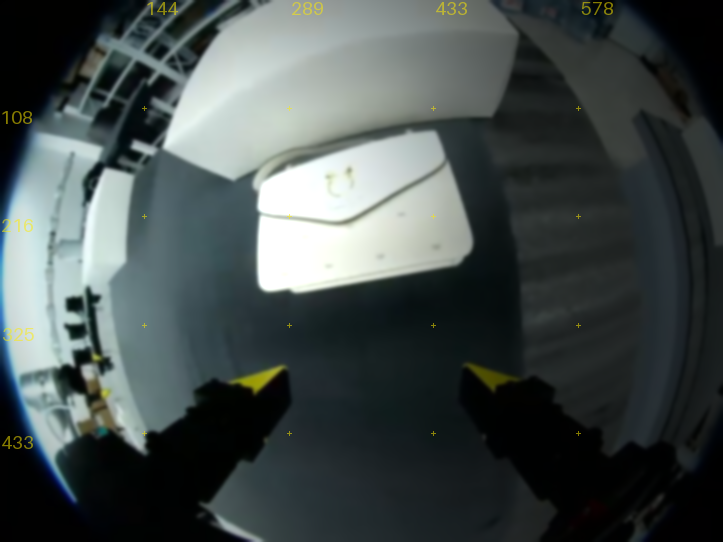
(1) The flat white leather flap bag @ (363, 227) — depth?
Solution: The camera is 19.4 cm from the flat white leather flap bag @ (363, 227).
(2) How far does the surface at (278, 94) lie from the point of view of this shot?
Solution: 16.2 cm, roughly.
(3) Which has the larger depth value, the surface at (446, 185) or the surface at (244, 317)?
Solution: The surface at (244, 317) lies farther out.
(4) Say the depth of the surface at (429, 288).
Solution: About 24.2 cm.
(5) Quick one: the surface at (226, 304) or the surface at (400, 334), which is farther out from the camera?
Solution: That's the surface at (226, 304).
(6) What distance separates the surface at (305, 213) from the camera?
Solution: 20.2 cm, roughly.
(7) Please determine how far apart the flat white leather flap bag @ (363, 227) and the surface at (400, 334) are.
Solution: About 12.1 cm, straight-line.
